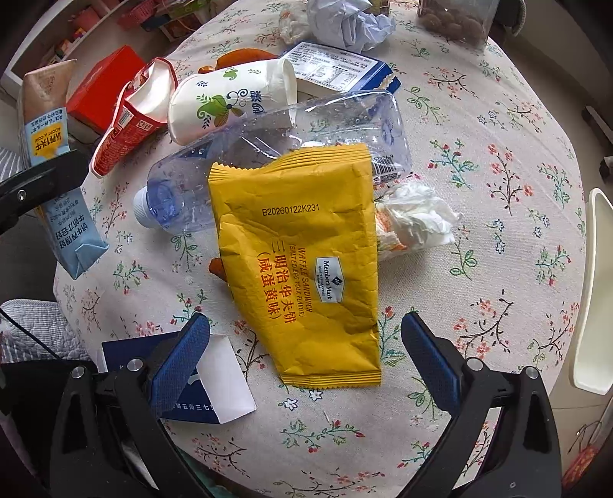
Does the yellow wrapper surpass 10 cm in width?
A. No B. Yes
A. No
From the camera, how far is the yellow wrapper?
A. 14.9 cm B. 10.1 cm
B. 10.1 cm
